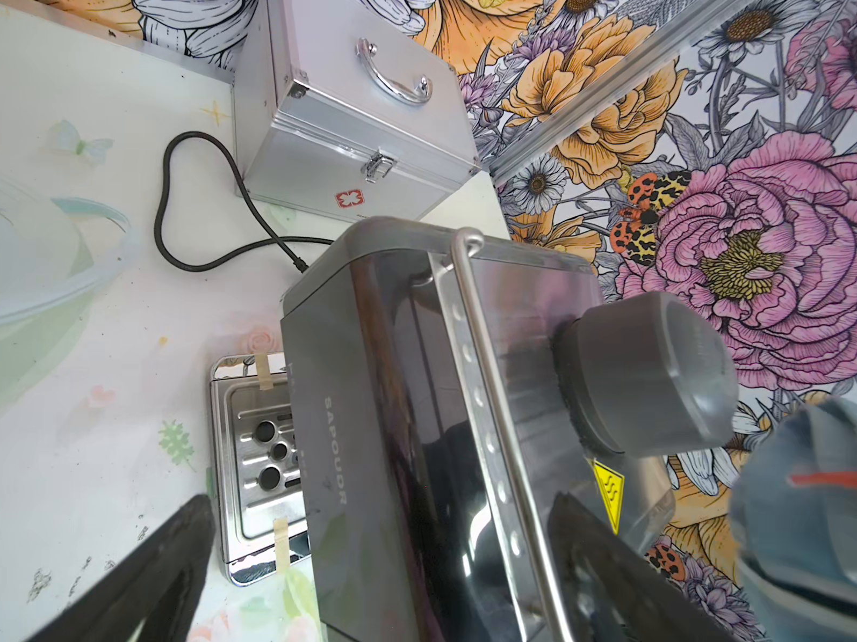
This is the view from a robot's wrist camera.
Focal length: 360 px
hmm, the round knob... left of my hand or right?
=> right
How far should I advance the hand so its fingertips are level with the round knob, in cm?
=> 6.4 cm
